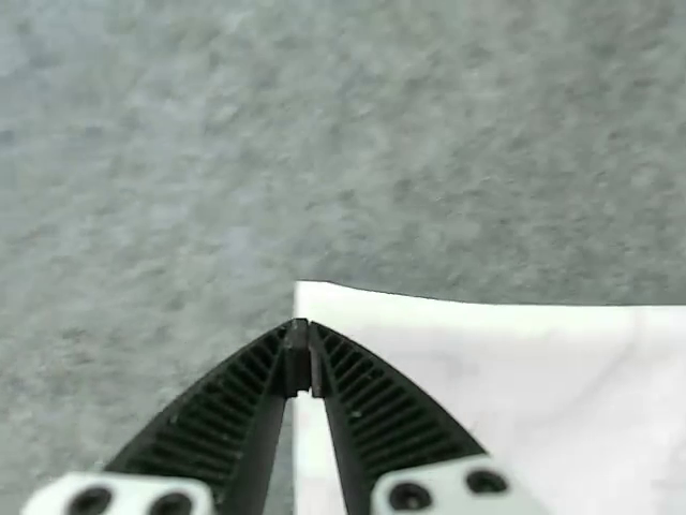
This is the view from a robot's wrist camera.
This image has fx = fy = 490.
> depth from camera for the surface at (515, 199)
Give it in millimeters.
149 millimeters.
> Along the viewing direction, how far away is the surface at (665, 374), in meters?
0.161 meters.
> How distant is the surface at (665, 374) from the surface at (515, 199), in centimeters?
7.9 centimeters.
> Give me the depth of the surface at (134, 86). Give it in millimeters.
134 millimeters.
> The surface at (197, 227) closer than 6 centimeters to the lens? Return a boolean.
False
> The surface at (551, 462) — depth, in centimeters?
16.2 centimeters.
